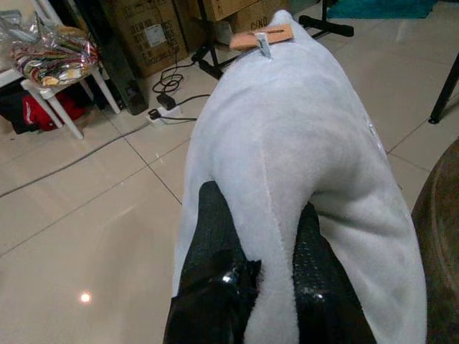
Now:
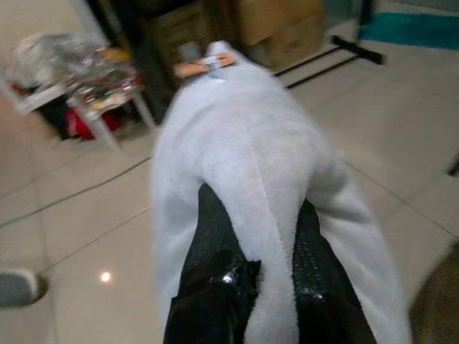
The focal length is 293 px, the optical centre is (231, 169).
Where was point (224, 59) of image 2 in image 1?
moved
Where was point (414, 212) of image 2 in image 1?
[397, 162]
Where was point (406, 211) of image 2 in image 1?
[389, 161]
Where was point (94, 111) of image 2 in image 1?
[46, 88]
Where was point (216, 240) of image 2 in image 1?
on the gripper
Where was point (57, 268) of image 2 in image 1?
out of view
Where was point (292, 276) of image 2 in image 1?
on the gripper
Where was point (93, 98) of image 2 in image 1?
[44, 73]
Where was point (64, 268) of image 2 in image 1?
[8, 259]
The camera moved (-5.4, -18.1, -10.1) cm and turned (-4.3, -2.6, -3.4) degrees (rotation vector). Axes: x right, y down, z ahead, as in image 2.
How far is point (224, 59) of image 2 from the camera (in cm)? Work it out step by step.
Same point in image 1: it moved, so can't triangulate
Estimated depth ≈ 20.2 cm
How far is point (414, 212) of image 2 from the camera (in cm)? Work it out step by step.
Same point in image 1: (397, 162)
Lens distortion: small
Corrected for the turn = (397, 162) rotated by (4.3, 2.6, 3.4) degrees = (416, 150)
Shift in y = 150 - 212 = -62 px
Pixels from centre = 150 - 169 = -19 px
Depth = (focal length * move down - pixels from centre * move ahead) / shift = (293 * (-18.1) - (-19) * (-10.1)) / (-62) = (-5303.3 - 191.9) / (-62) = -5495.2 / (-62) = 88.6 cm
